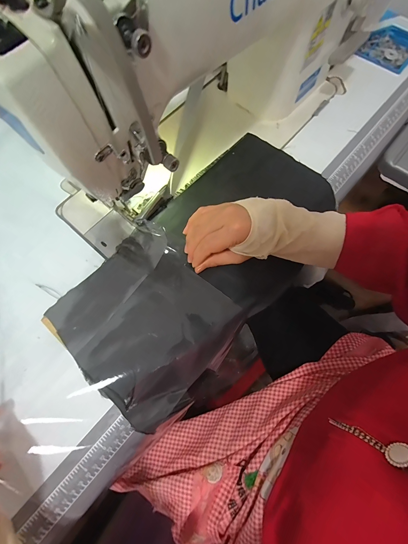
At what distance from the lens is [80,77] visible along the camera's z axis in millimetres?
150

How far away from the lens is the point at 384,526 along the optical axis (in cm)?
15.2

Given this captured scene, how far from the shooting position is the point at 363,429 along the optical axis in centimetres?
20.5

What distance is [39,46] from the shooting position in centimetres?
13.2

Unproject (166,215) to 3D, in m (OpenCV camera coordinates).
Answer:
(-0.052, -0.078, 0.338)

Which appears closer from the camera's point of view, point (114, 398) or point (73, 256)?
point (114, 398)

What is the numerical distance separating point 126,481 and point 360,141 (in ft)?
2.212

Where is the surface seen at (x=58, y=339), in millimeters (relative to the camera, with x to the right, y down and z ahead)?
(-175, 81, 292)

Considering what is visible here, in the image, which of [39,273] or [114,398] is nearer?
[114,398]

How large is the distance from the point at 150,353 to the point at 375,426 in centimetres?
22.4

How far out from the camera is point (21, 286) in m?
0.308

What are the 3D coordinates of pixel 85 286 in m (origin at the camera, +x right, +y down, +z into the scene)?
(-0.148, 0.018, 0.304)

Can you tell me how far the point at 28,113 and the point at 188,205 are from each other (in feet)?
0.709

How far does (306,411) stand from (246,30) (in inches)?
17.58

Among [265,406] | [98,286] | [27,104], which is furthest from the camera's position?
[265,406]

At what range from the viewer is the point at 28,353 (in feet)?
0.937

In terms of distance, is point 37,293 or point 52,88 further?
point 37,293

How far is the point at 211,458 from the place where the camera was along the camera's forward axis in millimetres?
374

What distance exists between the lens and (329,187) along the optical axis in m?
0.357

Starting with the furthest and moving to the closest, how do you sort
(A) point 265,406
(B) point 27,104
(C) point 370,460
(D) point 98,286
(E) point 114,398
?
(A) point 265,406, (D) point 98,286, (E) point 114,398, (C) point 370,460, (B) point 27,104

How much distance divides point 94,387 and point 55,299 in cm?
11.8

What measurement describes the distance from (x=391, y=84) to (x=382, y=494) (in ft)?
1.864

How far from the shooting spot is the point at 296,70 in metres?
0.332
